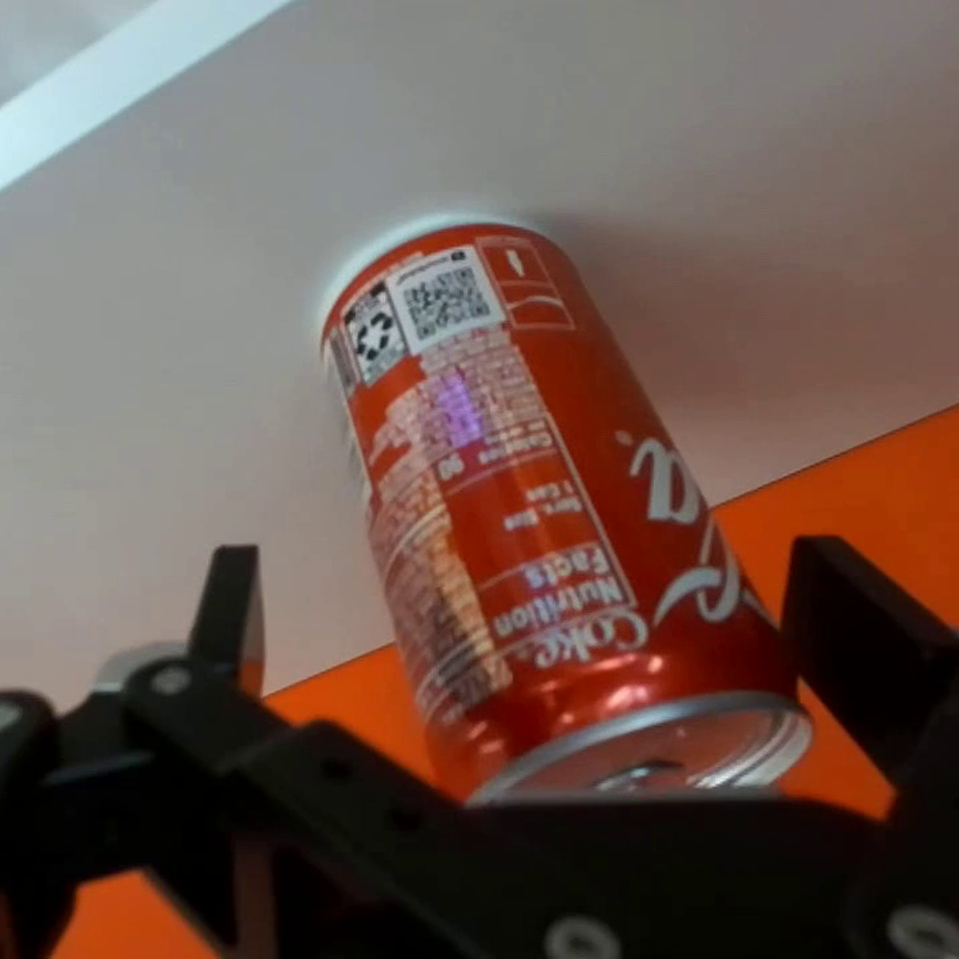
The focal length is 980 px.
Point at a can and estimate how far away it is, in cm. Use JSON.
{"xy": [589, 641], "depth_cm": 13.7}
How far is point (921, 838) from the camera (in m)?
0.081
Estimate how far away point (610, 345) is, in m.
0.180
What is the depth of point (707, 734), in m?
0.135
